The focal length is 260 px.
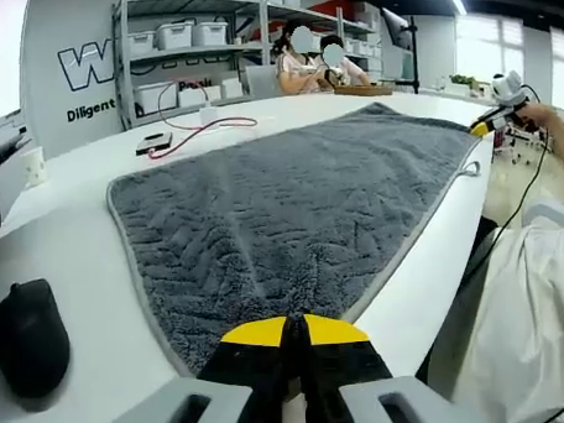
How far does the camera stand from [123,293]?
5.79 inches

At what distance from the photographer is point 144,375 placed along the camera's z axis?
9.7 centimetres

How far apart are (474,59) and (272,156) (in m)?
6.021

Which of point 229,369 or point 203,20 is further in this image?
point 203,20

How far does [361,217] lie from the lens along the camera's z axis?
0.205 m

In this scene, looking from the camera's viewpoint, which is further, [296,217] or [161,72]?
[161,72]

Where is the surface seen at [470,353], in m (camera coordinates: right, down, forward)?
(0.188, 0.146, 0.183)

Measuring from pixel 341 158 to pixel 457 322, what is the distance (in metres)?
0.254

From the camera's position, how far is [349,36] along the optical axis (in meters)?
3.970

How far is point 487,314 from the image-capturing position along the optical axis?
0.655 ft

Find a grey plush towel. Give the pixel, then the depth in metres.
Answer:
(286, 215), 0.217 metres

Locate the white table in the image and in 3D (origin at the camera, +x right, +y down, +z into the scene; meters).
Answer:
(76, 265), at (-0.179, 0.048, 0.171)

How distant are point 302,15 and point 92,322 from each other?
12.358 feet

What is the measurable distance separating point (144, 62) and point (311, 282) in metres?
2.895

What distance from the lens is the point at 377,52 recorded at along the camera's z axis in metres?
3.923

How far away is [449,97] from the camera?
247.8 cm

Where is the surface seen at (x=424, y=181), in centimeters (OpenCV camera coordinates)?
(15.9, -3.3, 25.9)

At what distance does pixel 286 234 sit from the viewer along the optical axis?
0.190m

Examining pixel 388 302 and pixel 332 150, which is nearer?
pixel 388 302

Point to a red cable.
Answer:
[188,137]

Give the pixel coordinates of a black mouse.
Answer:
(29, 339)
